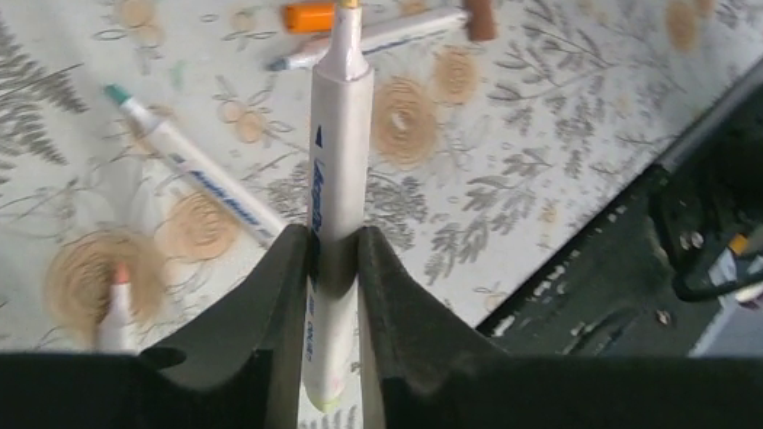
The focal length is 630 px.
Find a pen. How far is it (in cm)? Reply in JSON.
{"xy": [342, 82], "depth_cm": 11.8}
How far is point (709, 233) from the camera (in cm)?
41.4
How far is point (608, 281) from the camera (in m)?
0.368
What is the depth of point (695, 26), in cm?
44.3
